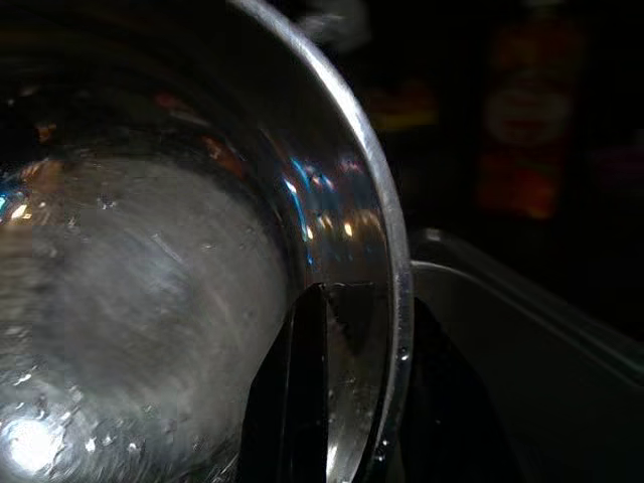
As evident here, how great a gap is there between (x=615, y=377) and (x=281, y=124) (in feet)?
1.03

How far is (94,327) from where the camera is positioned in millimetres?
127

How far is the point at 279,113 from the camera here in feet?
0.32

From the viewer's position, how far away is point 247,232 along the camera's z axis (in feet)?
0.40

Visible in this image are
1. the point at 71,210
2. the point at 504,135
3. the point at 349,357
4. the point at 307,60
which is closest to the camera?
the point at 307,60

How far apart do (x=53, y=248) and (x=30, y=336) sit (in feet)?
0.09

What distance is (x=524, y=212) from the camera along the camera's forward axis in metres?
0.45

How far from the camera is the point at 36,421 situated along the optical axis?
0.12 meters

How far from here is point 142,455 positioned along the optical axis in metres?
0.12

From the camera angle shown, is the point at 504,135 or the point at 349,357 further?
the point at 504,135

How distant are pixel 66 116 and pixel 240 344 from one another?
0.283 ft

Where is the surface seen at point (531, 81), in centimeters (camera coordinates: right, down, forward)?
(21.0, -15.3, 40.0)

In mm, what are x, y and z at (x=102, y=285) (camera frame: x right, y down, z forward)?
(-70, 16, 129)

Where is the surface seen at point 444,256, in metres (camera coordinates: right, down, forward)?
(0.131, 0.023, 0.427)

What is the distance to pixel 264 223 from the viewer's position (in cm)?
12.2

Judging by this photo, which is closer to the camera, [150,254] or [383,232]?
[383,232]

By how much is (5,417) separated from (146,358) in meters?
0.04

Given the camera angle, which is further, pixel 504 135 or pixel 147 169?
pixel 504 135

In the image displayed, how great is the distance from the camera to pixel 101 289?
0.423ft

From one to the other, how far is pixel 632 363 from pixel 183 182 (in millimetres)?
320

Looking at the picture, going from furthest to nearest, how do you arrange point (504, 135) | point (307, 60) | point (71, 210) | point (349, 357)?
point (504, 135), point (71, 210), point (349, 357), point (307, 60)

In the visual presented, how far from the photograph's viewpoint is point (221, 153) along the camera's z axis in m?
0.12

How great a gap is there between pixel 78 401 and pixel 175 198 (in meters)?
0.07
